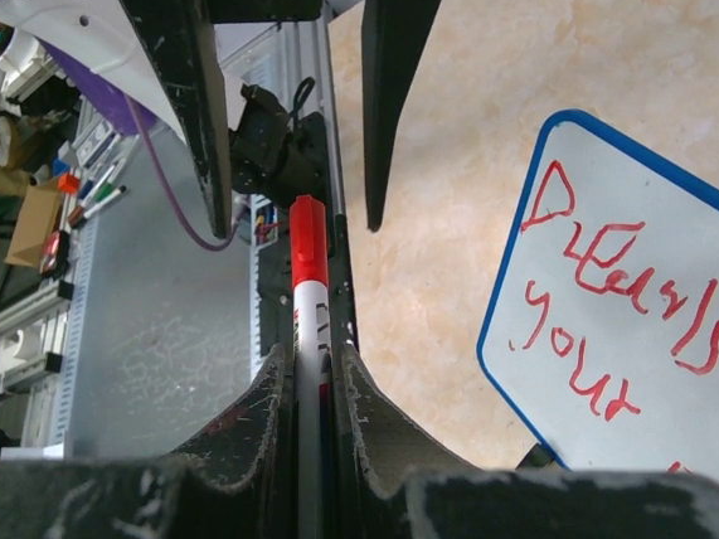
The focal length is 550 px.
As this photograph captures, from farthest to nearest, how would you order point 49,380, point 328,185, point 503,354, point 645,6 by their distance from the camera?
point 49,380 → point 328,185 → point 645,6 → point 503,354

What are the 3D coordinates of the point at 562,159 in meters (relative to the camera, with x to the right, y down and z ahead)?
(0.104, -0.056, 0.285)

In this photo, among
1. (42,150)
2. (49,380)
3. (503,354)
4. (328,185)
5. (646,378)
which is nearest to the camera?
(646,378)

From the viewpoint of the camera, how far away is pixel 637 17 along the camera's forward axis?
18.57 inches

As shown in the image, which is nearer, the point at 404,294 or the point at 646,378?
the point at 646,378

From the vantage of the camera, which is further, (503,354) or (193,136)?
(503,354)

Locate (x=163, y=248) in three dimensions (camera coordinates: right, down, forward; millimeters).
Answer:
(-274, -29, 746)

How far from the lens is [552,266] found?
0.314m

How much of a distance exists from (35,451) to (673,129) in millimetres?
816

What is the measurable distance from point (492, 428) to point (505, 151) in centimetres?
24.3

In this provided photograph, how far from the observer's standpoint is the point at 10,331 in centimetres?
90.3

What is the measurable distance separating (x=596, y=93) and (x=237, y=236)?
415 millimetres

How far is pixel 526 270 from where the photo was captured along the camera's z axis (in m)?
0.334

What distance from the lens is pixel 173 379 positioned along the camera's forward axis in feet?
2.086

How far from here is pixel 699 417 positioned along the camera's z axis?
0.255 m

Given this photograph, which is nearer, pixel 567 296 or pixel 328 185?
pixel 567 296

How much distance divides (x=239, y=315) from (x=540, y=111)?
372 millimetres

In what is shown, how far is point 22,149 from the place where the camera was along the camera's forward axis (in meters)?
2.979

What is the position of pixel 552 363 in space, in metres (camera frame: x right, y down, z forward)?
(0.118, 0.058, 0.338)

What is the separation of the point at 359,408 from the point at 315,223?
95mm

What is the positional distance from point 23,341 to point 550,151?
881 millimetres

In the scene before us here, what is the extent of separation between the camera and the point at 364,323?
519 millimetres

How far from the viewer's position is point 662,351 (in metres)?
0.263
